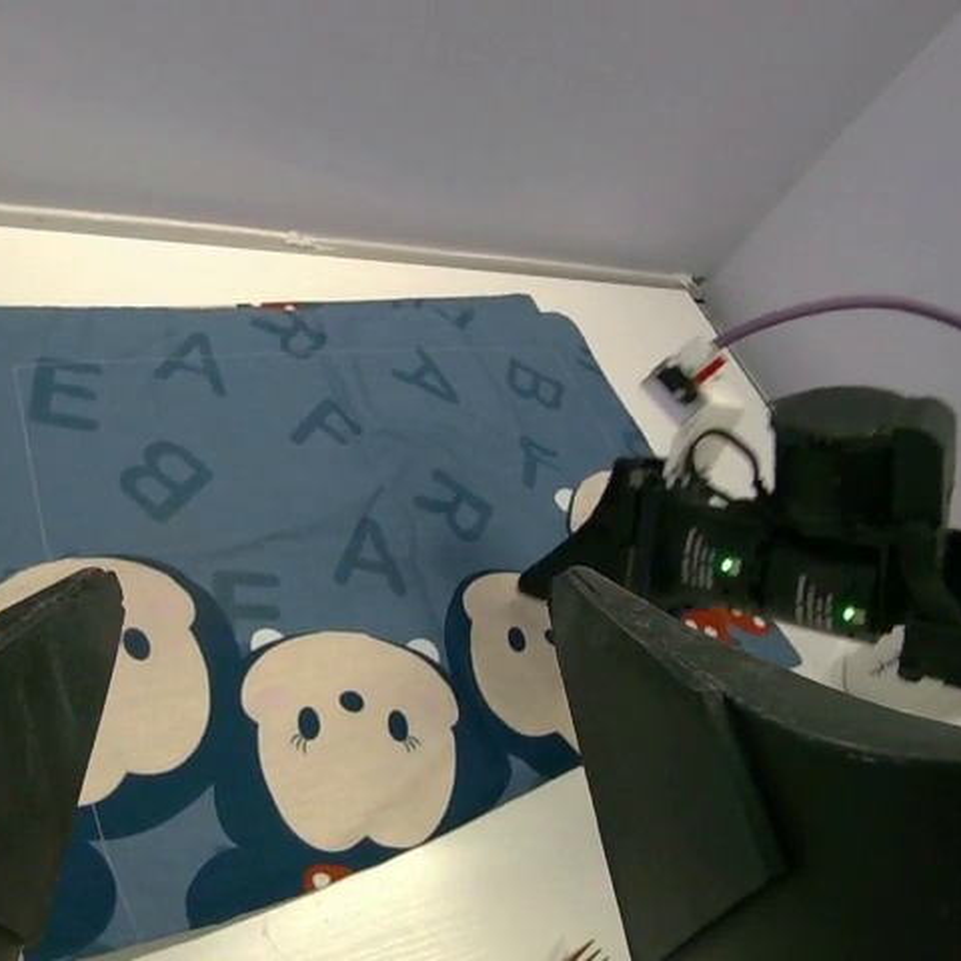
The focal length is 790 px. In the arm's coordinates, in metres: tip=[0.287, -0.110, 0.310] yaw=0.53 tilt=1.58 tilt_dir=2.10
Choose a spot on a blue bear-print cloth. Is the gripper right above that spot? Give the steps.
Blue bear-print cloth: at (309, 485)
Spot straight below the gripper: (131, 903)
Gap right in the picture ≈ 0.073 m
Gap up in the picture ≈ 0.268 m
Picture right, in the arm's axes = (cos(yaw), sin(yaw)) = (cos(0.53), sin(0.53)) = (0.863, 0.506)
Picture up, in the arm's axes = (-sin(yaw), cos(yaw)) = (-0.506, 0.863)
Move = gap right * picture right + gap up * picture up = 0.073 * (0.863, 0.506) + 0.268 * (-0.506, 0.863) = (-0.073, 0.268) m
New position = tip + move = (0.287, -0.110) + (-0.073, 0.268) = (0.214, 0.158) m
Distance to move = sqrt((-0.073)^2 + 0.268^2) = 0.278 m
Lined up (within 0.02 m)? 0.278 >= 0.02, so no
